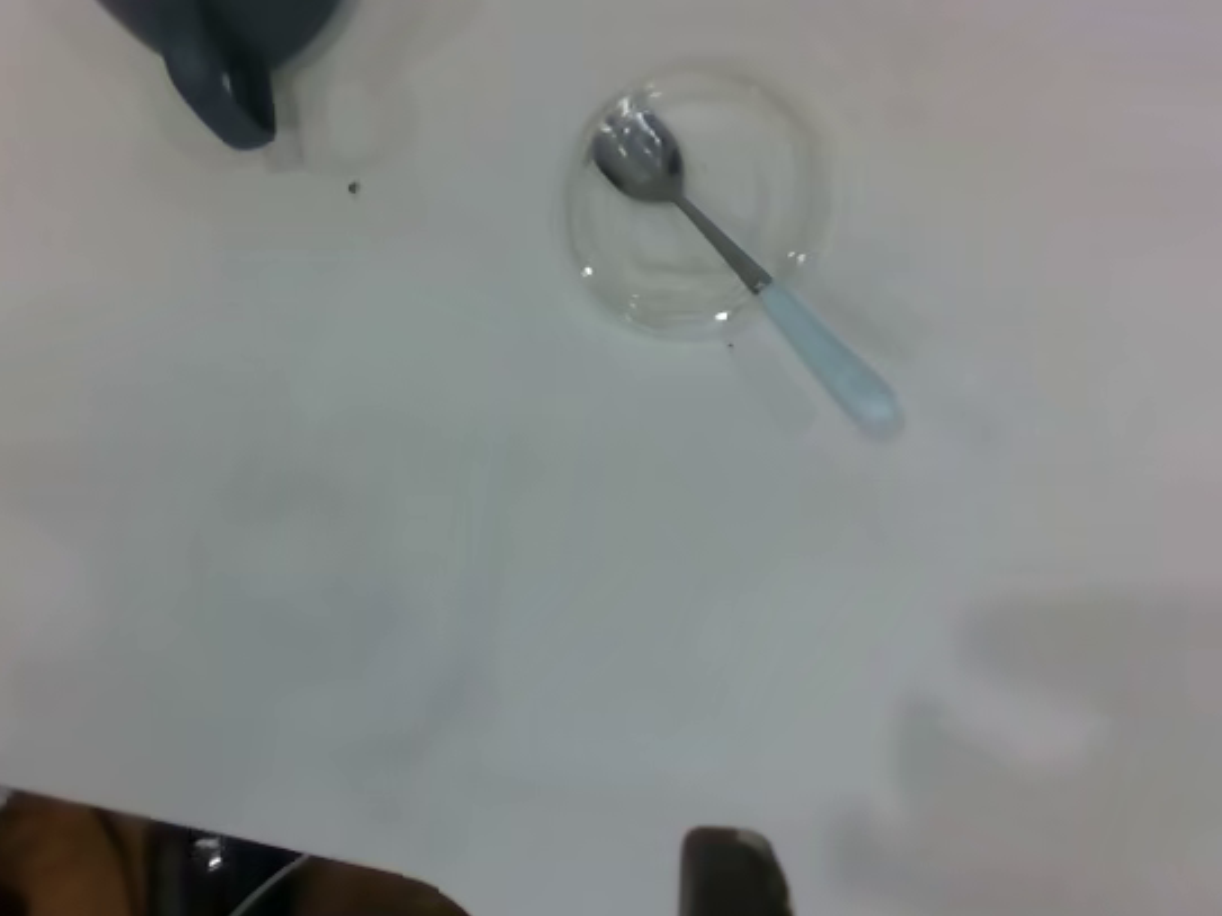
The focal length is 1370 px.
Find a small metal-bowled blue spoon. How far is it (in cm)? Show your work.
Location: (633, 149)
Opposite edges: (606, 118), (886, 438)
Span in the image = sqrt((886 - 606)^2 + (438 - 118)^2) = 425 px
Real span: about 14.6 cm
Distance from the camera = focal length * real span / span in the image = 1370 * 14.6 / 425 = 47.1 cm
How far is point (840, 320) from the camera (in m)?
0.450
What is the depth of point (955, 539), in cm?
43.7
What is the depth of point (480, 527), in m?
0.480
